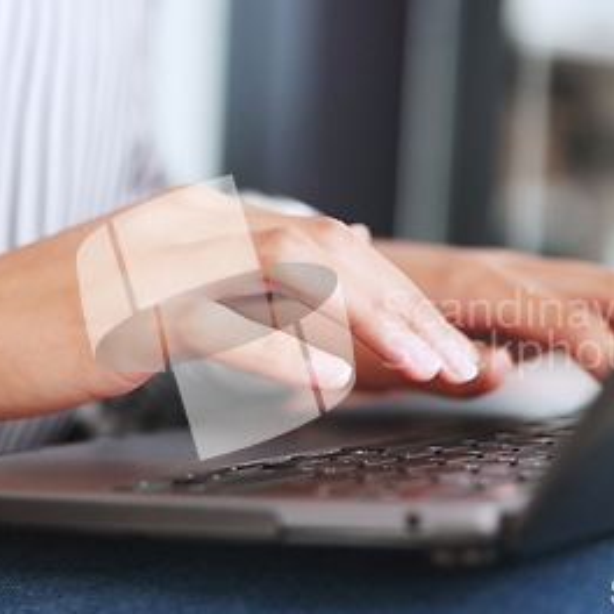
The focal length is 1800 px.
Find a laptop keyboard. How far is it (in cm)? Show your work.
Location: (387, 470)
Edge pixels: (117, 489), (559, 447)
Span in pixels = √((559 − 117)² + (489 − 447)²) = 444 px
True span ≈ 15.5 cm
Depth = focal length × true span / span in pixels = 1800 × 15.5 / 444 = 62.8 cm
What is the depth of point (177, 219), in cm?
72.7
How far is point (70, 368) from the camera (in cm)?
70.2
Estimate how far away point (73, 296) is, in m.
0.704
